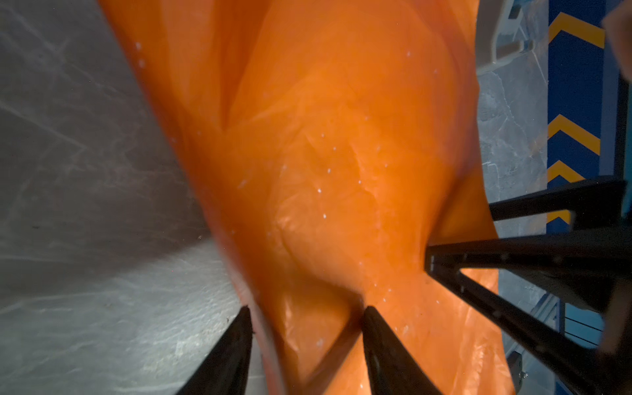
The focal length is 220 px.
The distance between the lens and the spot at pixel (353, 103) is 75 millimetres.
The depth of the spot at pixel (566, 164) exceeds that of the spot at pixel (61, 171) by 330 millimetres.
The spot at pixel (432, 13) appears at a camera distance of 84 millimetres.
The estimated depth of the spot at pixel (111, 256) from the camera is 109 millimetres.
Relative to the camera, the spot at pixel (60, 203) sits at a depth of 100 millimetres.
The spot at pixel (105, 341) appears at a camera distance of 110 millimetres.
